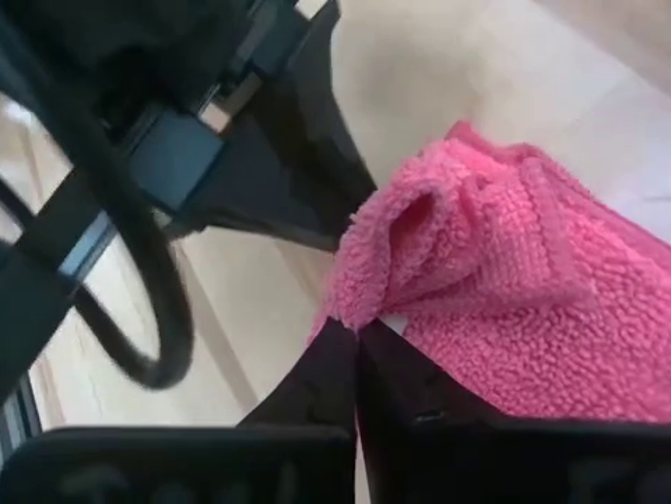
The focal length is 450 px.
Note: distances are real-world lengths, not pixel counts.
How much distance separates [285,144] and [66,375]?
212 millimetres

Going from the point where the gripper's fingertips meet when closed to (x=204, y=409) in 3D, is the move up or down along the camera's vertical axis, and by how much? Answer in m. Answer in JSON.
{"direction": "down", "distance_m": 0.051}

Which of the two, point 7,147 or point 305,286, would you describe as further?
point 7,147

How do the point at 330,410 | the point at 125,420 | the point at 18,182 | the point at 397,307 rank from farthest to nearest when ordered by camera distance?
1. the point at 18,182
2. the point at 125,420
3. the point at 397,307
4. the point at 330,410

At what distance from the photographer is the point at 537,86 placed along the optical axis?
0.525 ft

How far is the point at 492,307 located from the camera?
5.44 inches

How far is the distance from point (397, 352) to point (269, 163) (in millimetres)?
60

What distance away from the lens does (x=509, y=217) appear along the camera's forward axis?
0.128m

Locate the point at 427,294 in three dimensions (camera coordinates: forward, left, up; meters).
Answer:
(0.140, -0.027, -0.013)

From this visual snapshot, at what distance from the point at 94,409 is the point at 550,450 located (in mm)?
250

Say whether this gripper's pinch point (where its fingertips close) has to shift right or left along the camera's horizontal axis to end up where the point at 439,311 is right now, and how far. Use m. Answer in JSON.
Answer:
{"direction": "right", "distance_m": 0.030}

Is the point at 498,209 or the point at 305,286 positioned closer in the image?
the point at 498,209

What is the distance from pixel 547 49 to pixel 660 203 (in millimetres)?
63

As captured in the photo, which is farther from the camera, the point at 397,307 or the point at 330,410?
the point at 397,307

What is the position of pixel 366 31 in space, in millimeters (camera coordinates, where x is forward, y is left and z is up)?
(195, -13, 94)

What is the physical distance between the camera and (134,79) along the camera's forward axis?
0.306 feet

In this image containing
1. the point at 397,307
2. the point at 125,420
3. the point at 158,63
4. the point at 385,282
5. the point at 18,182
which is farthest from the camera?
the point at 18,182

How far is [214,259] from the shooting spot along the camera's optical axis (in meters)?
0.210

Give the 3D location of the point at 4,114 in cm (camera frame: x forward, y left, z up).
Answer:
(33.5, 26.0, 10.8)

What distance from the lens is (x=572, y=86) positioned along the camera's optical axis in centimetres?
15.5

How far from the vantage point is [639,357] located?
5.01 inches

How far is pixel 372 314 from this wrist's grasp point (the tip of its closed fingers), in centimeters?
0.8

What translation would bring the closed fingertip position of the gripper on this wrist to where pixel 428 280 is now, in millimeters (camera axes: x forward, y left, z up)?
(20, -24, 11)

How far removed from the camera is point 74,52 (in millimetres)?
83

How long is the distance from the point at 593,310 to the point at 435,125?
8.4 centimetres

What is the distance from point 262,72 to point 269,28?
0.035 ft

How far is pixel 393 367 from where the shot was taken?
0.254 ft
